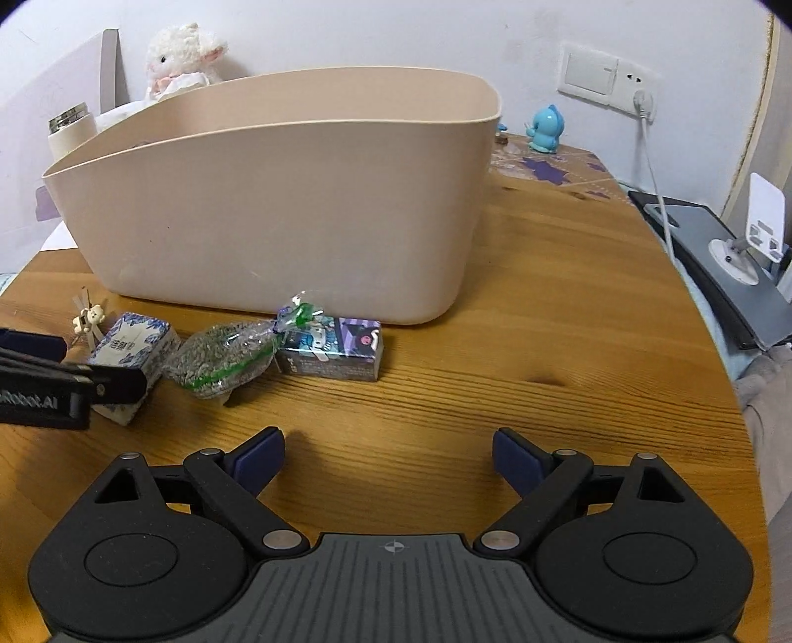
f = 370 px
Would the blue figurine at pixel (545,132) have to move rightward in the picture to reach its centre?
no
To push the blue figurine out of the shot without it ever being centred, should the camera turn left or right?
left
